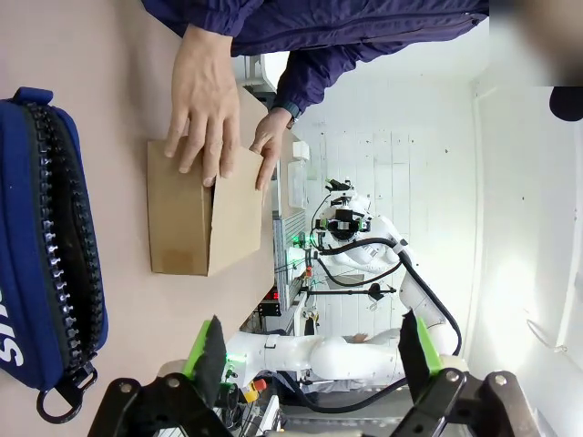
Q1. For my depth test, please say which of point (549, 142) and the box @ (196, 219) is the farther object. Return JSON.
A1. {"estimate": "point (549, 142)"}

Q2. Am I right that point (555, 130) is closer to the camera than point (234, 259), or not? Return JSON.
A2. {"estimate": false}

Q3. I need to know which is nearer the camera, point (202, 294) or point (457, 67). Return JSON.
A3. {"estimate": "point (202, 294)"}

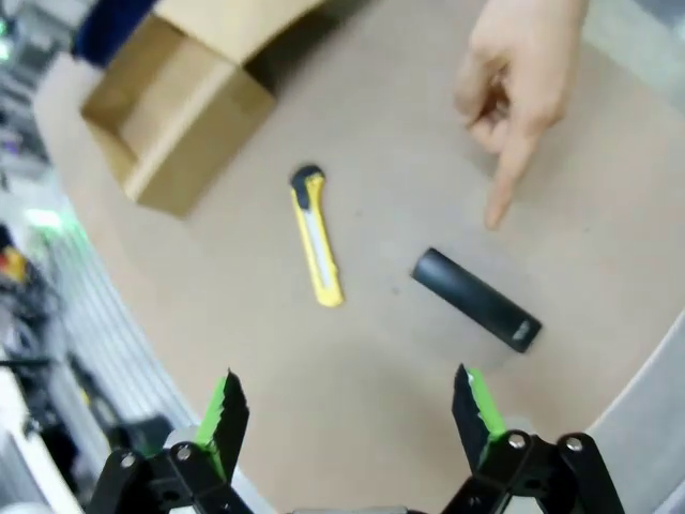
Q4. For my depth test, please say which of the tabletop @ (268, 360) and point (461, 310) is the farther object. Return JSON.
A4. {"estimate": "tabletop @ (268, 360)"}

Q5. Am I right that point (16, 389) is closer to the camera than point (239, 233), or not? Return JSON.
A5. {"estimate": false}

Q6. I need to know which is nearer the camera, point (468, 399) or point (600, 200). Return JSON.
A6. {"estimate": "point (468, 399)"}

